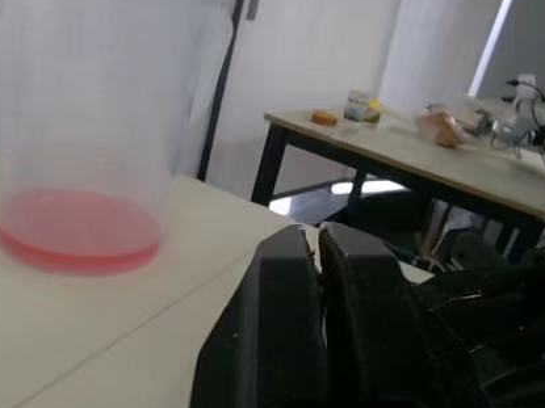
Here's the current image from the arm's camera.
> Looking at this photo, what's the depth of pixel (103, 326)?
around 15.8 in
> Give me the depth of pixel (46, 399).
around 12.5 in
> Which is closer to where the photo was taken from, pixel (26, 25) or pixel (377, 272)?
pixel (377, 272)
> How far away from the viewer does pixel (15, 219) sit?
around 18.1 in
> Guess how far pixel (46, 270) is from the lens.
around 17.9 in
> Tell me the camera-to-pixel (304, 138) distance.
around 55.6 in
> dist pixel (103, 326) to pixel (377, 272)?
around 14.5 in
